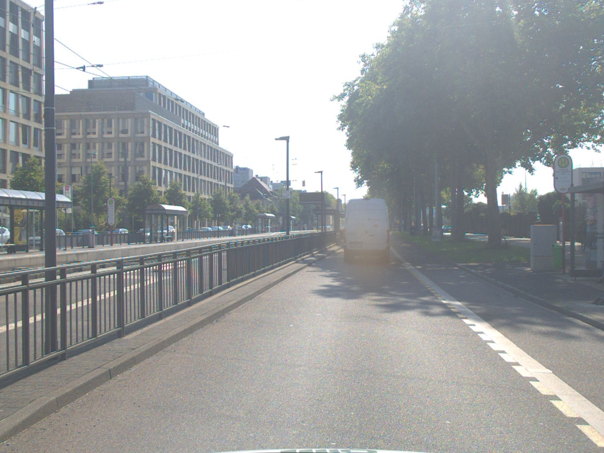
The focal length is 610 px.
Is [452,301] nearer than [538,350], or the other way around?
[538,350]

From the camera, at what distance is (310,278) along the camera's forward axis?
17.8m

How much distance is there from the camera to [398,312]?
10.9 metres

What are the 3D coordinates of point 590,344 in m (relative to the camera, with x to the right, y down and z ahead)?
(3.93, 1.53, 8.34)

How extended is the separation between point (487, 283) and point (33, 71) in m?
13.6

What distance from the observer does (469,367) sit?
6.79 metres

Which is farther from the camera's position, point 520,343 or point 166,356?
point 520,343

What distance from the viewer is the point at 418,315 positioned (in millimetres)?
10609

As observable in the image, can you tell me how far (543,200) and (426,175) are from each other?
15.6 m

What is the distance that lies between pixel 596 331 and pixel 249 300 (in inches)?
247

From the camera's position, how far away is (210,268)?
11.8 metres

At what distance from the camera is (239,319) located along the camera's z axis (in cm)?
975

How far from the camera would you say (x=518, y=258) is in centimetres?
2548

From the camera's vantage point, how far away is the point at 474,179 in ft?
225

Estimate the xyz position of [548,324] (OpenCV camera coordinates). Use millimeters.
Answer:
(4076, 1537, 10127)

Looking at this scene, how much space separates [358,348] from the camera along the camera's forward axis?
7.70 metres

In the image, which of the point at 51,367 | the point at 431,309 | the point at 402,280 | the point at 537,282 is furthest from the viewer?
the point at 402,280

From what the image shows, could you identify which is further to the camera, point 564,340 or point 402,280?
point 402,280

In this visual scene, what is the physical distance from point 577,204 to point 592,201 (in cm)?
173

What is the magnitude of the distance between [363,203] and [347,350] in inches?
705

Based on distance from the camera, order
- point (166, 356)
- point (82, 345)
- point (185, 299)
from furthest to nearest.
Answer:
point (185, 299) > point (166, 356) > point (82, 345)

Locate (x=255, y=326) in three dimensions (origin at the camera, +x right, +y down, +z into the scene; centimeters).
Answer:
(-71, 144, 921)

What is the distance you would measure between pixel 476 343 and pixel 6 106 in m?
82.4
